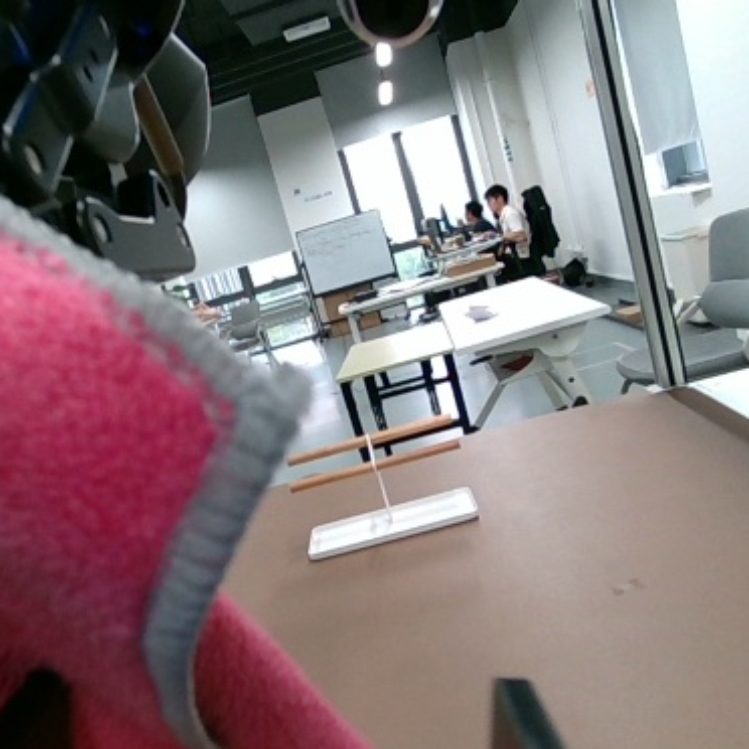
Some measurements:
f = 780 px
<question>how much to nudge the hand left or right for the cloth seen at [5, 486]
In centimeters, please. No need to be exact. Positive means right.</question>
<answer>-4</answer>
